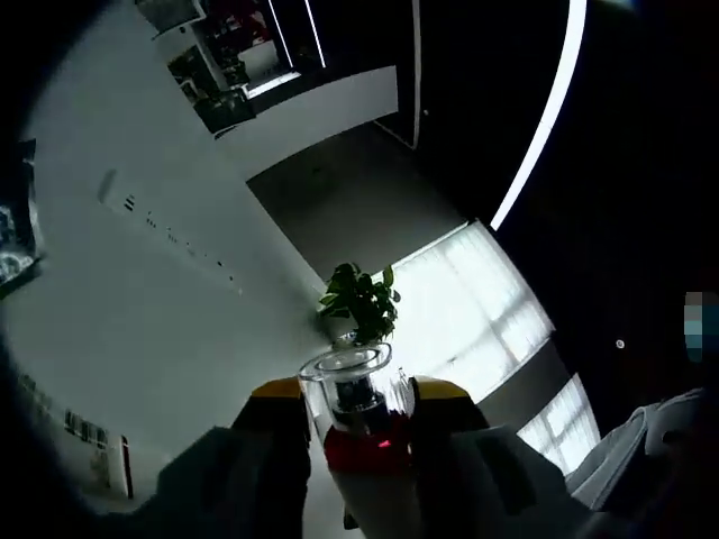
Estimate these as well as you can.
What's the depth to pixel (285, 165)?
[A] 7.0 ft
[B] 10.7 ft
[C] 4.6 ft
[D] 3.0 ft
[B]
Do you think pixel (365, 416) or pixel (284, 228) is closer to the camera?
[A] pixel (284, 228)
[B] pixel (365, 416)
[B]
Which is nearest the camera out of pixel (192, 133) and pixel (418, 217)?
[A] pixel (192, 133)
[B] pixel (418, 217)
[A]
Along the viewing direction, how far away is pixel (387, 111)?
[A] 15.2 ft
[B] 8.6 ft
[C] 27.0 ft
[B]
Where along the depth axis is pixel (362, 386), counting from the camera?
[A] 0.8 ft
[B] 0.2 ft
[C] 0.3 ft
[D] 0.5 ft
[C]
